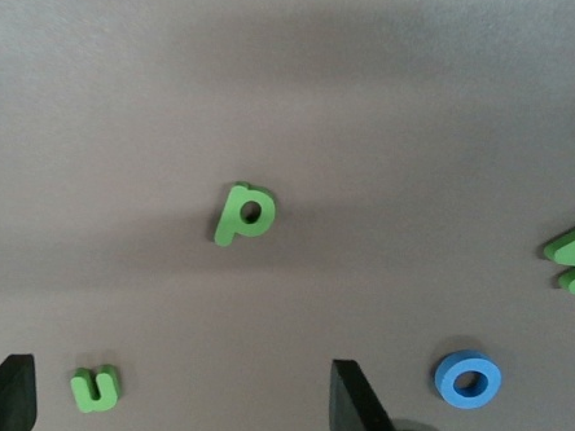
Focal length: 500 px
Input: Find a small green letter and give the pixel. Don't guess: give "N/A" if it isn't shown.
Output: (95, 388)
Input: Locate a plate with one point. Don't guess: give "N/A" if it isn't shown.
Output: N/A
